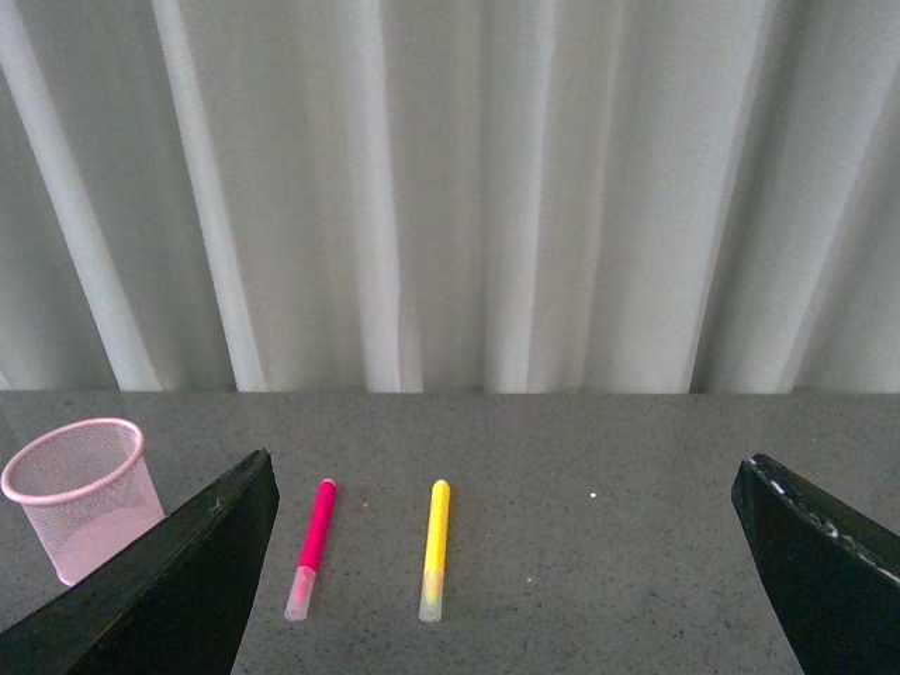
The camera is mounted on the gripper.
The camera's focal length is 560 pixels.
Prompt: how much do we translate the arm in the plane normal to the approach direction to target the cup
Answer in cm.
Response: left 24.2 cm, down 20.2 cm

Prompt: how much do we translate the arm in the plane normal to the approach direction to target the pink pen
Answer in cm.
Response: left 11.8 cm, down 28.9 cm

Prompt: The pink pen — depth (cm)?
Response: ~42.5 cm

